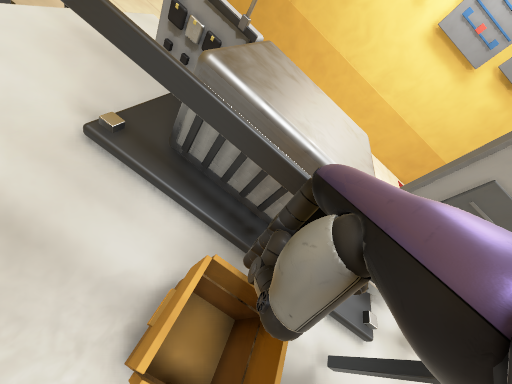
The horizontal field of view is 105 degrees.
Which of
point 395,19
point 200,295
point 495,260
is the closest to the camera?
point 495,260

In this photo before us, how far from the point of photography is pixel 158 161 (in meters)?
0.422

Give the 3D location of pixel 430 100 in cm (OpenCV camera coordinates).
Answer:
(344.7, -180.8, 392.2)

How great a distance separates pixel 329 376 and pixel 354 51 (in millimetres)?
4977

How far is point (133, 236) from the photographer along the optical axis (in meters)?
0.351

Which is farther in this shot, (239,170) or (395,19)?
(395,19)

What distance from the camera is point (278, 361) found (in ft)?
0.758

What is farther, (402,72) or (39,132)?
(402,72)

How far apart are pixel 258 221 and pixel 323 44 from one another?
186.06 inches

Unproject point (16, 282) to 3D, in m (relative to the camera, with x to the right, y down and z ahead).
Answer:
(-0.305, 0.115, 0.252)

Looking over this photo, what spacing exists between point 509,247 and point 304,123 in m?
0.331

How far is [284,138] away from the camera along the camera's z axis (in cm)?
33.7

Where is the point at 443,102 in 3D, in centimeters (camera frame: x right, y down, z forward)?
(365.8, -174.6, 387.3)

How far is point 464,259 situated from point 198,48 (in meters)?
0.717

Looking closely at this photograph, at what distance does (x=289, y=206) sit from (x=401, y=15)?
500.4cm

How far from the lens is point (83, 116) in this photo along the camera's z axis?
41.3cm

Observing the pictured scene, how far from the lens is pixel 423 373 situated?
280 mm

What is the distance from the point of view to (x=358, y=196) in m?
0.127

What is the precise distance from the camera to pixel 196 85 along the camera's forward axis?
9.58 inches

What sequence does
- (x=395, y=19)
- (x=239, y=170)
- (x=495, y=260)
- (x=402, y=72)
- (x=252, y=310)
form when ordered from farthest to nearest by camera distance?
(x=402, y=72), (x=395, y=19), (x=239, y=170), (x=252, y=310), (x=495, y=260)

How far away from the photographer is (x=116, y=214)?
35.4 centimetres

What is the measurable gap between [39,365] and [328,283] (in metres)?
0.348

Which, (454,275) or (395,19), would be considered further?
(395,19)
